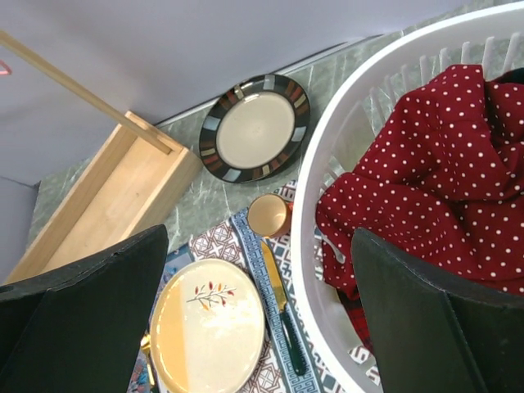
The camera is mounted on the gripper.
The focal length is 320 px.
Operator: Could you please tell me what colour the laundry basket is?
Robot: The laundry basket is white.
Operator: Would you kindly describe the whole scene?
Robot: The view looks down at household items on a greyish floor beside a pale wall, with two dark gripper fingers in the foreground. A basket holding dotted fabric is on the right, and an open wooden box is on the left. Between them are two plates, a small cup-like object and a utensil with a dark handle, some of them on a patterned cloth.
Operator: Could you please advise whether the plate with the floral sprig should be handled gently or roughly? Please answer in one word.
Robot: Gently.
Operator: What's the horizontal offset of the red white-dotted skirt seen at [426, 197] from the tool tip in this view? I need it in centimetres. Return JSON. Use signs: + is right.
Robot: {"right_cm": 14.6}
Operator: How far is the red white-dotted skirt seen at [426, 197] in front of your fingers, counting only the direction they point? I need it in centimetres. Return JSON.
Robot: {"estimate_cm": 10.2}
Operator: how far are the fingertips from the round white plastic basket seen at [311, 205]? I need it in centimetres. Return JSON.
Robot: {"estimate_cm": 20.4}
